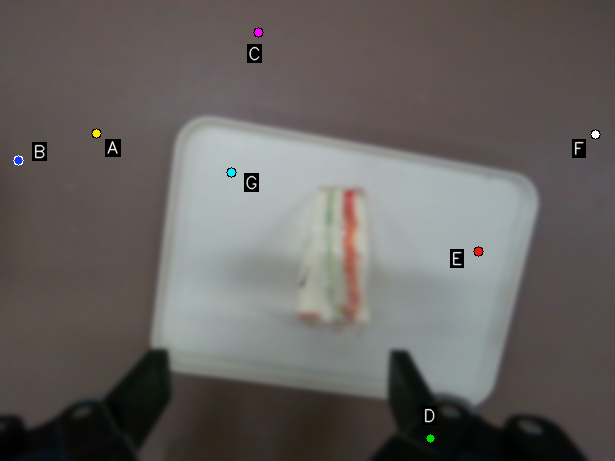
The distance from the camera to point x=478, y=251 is forty centimetres.
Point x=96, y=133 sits thirty-seven centimetres from the camera.
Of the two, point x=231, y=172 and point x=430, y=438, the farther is point x=231, y=172.
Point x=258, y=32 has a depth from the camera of thirty-six centimetres.
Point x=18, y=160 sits thirty-seven centimetres from the camera.
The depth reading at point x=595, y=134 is thirty-nine centimetres.
